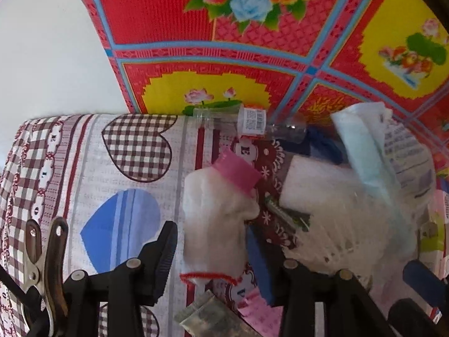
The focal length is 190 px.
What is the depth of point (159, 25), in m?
0.085
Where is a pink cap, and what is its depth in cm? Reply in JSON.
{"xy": [238, 173], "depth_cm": 12.2}
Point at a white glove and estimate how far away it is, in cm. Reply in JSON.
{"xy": [215, 210], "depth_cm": 11.0}
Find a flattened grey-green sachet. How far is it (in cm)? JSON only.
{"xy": [227, 329], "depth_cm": 11.0}
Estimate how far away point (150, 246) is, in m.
0.089
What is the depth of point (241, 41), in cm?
9.7
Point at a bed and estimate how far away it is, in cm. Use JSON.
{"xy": [117, 164], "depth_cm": 15.0}
